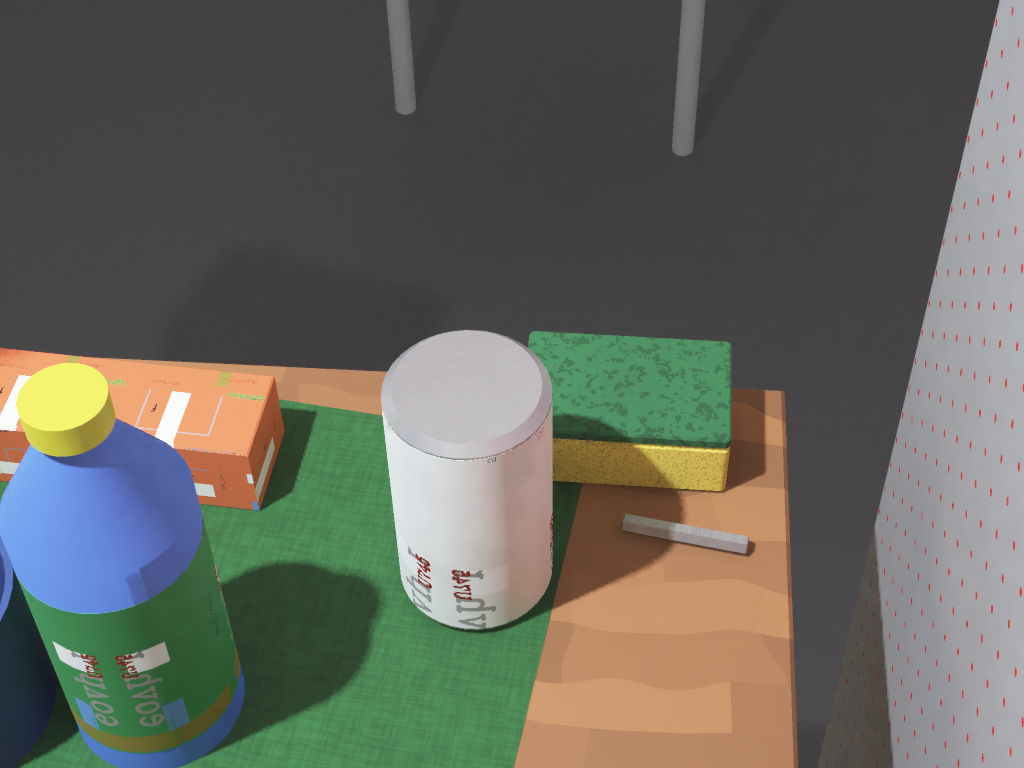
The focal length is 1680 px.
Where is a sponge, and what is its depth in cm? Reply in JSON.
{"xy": [639, 409], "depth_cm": 74.5}
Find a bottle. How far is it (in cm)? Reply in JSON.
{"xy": [119, 576], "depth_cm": 57.5}
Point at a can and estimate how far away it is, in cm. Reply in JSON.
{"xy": [471, 476], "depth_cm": 63.2}
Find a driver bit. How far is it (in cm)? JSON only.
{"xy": [685, 534], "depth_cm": 73.7}
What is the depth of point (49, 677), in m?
0.686
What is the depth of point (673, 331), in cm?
199.3
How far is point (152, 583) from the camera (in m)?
0.587
